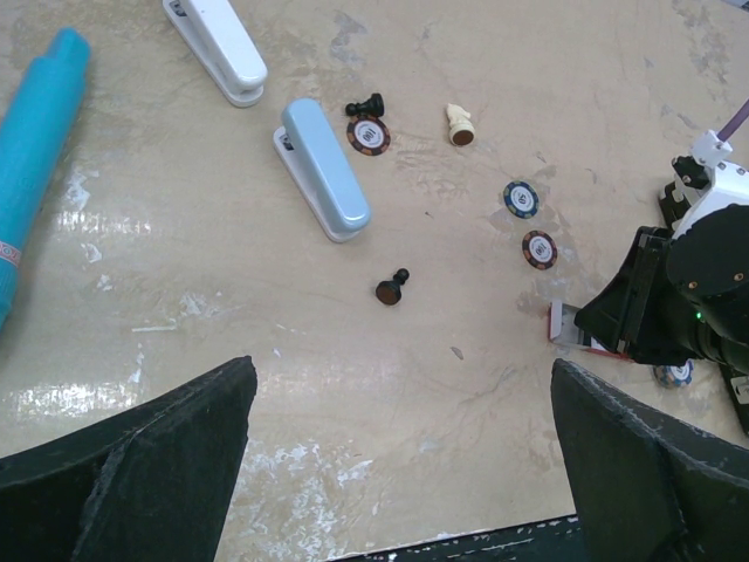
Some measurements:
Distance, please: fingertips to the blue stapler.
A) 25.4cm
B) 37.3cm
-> A) 25.4cm
